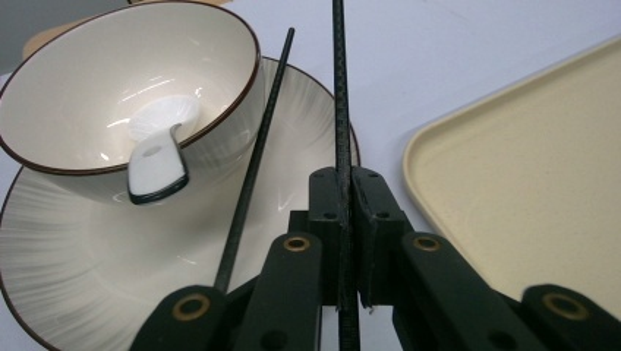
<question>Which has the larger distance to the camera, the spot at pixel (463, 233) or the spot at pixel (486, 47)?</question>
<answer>The spot at pixel (486, 47)</answer>
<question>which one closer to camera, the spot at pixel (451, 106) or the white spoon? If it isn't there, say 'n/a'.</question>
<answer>The white spoon</answer>
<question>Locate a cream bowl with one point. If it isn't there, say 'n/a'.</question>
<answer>(117, 66)</answer>
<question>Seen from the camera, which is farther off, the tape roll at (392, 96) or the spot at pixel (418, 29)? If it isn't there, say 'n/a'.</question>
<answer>n/a</answer>
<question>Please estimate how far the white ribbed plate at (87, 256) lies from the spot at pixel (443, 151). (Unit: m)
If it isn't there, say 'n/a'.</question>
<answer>Roughly 0.208 m</answer>
